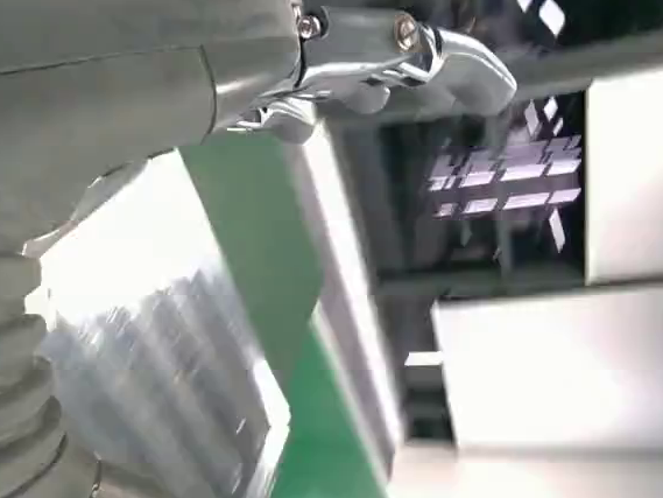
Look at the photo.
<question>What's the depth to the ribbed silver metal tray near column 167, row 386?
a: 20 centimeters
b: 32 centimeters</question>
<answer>b</answer>
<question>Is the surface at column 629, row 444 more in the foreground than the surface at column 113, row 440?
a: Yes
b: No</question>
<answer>b</answer>
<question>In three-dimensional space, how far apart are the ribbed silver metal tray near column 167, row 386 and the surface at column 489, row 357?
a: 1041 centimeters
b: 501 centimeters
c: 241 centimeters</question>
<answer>c</answer>
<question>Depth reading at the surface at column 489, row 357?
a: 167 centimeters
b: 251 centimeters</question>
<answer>b</answer>
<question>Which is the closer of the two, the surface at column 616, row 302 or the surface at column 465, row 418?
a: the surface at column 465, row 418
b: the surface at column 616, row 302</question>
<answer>b</answer>
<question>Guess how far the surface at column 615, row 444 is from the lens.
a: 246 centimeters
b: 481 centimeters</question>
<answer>a</answer>
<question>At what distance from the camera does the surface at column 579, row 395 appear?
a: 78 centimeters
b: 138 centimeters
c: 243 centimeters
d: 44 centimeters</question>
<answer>c</answer>
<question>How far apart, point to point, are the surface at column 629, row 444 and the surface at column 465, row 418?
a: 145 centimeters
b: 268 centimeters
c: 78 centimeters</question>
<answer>c</answer>
